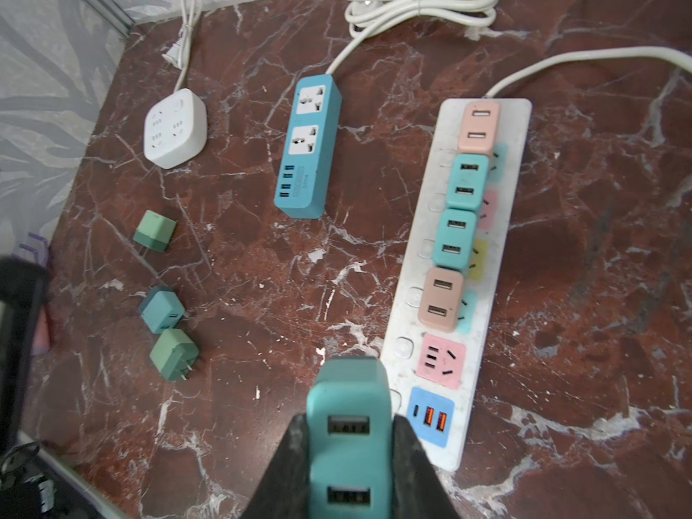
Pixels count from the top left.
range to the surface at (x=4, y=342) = 4 in
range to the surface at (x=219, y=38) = 19 in
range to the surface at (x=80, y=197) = 21 in
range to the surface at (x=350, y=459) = 3 in
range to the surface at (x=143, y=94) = 21 in
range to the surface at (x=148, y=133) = 18 in
